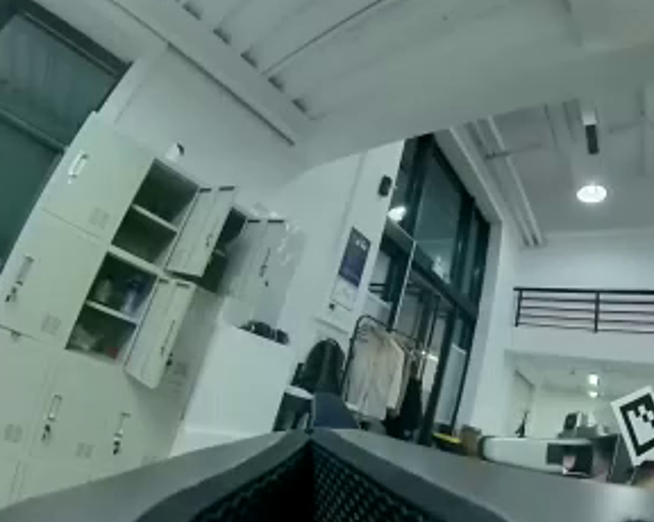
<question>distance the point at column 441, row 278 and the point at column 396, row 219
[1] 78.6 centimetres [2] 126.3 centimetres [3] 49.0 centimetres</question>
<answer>[2] 126.3 centimetres</answer>
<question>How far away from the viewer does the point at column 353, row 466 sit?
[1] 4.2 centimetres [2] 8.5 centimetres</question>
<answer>[2] 8.5 centimetres</answer>
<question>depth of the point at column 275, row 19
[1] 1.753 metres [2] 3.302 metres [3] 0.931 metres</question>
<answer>[1] 1.753 metres</answer>
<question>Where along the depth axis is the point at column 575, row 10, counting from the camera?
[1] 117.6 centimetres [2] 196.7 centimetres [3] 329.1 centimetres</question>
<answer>[1] 117.6 centimetres</answer>
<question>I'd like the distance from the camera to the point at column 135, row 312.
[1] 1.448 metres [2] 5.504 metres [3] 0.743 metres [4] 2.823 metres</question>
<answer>[1] 1.448 metres</answer>
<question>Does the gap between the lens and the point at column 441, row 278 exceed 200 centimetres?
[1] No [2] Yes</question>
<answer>[2] Yes</answer>
